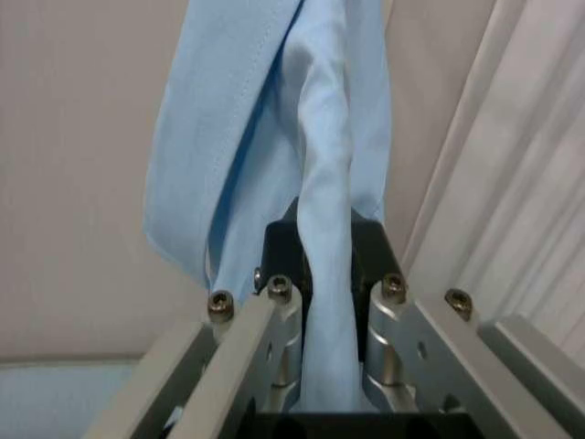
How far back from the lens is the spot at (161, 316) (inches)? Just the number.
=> 23.6
